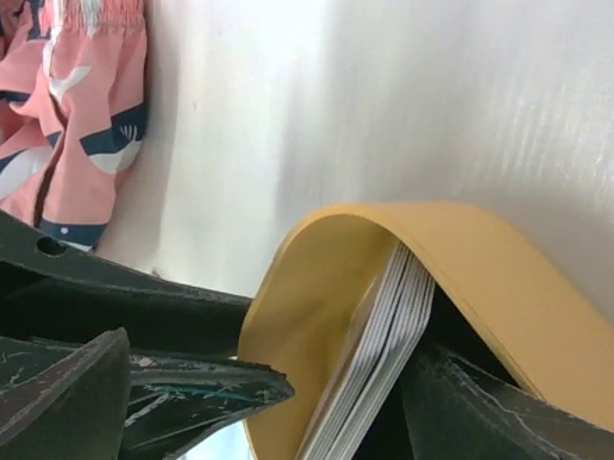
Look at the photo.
By my estimate, pixel (360, 109) is 200 millimeters from the camera.
The depth of pixel (158, 63) minus the depth of pixel (294, 76) comes out to 93 millimeters.
Pixel (127, 35) and pixel (45, 150) sit about 108 millimeters from each other.
